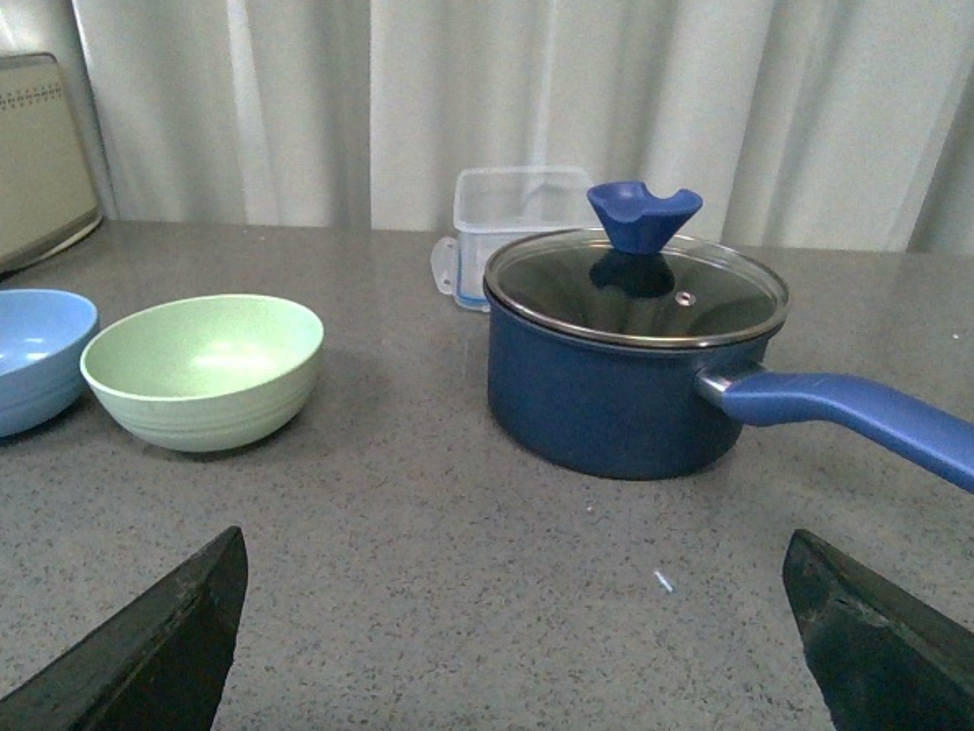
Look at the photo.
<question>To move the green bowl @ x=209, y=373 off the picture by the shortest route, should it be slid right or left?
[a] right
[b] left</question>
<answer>[b]</answer>
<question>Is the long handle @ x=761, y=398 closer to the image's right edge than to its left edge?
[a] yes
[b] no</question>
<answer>[a]</answer>
